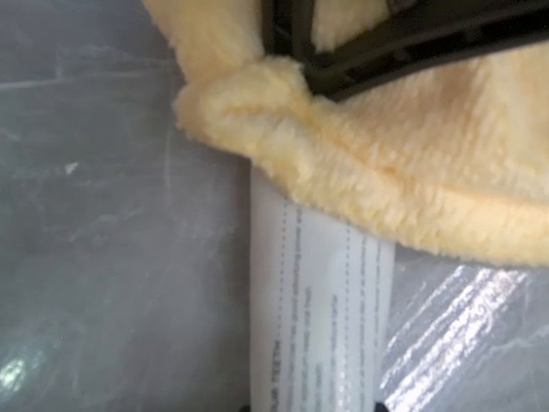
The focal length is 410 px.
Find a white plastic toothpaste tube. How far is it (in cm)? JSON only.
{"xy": [321, 266], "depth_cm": 8.7}
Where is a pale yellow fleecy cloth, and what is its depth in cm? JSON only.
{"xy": [540, 154], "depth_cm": 8.4}
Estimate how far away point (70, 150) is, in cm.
10.2
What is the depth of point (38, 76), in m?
0.10
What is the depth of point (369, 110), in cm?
9.0
